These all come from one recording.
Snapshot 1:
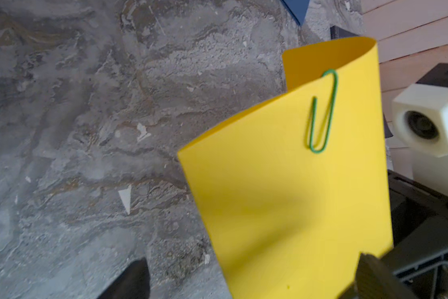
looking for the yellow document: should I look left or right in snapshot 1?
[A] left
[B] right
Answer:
[B] right
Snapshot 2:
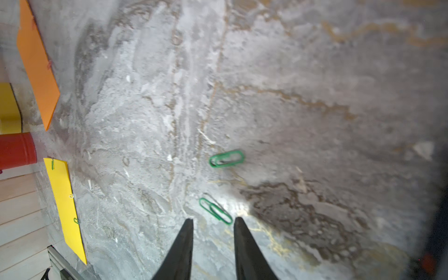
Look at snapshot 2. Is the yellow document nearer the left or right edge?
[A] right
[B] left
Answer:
[B] left
